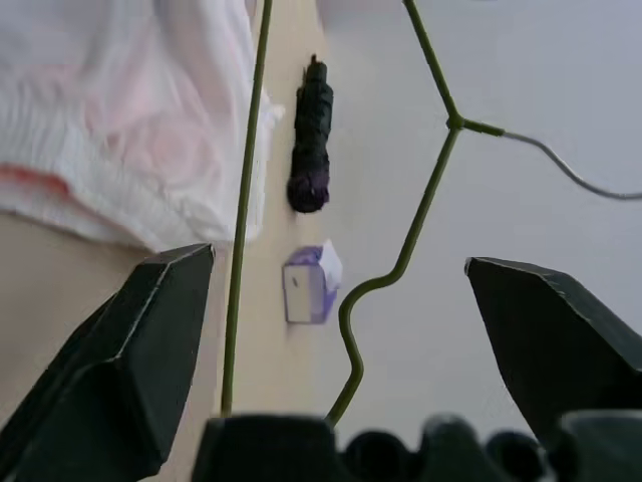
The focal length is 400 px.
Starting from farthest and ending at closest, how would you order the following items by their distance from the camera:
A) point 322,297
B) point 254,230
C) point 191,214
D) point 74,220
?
point 322,297 > point 254,230 > point 191,214 > point 74,220

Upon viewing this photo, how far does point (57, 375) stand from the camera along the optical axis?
0.054 meters

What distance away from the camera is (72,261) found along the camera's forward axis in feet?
0.632

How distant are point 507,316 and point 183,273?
6.7 cm

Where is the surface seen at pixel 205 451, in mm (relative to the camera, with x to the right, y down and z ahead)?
(-13, 24, 45)

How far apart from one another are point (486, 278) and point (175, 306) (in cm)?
6.9

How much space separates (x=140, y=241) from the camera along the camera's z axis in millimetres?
225

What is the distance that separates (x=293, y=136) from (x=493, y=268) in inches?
21.33

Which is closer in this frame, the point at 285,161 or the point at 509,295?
the point at 509,295

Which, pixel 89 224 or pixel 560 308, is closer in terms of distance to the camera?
pixel 560 308

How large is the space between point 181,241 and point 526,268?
21.1 centimetres

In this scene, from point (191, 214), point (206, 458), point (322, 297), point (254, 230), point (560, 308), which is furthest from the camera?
point (322, 297)

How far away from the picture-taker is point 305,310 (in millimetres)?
552

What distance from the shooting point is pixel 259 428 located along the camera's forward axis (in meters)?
0.048

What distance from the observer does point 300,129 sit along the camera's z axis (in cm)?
60.8

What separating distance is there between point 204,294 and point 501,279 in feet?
0.222

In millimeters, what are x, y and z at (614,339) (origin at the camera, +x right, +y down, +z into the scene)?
(44, 15, 60)

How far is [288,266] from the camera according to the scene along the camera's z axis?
0.541 metres

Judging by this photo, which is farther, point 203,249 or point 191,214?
point 191,214

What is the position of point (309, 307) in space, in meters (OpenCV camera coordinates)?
(-0.015, 0.093, 0.550)

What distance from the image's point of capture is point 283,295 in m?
0.547

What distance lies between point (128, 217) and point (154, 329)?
16.5cm

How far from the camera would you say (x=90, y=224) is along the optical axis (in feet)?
0.651
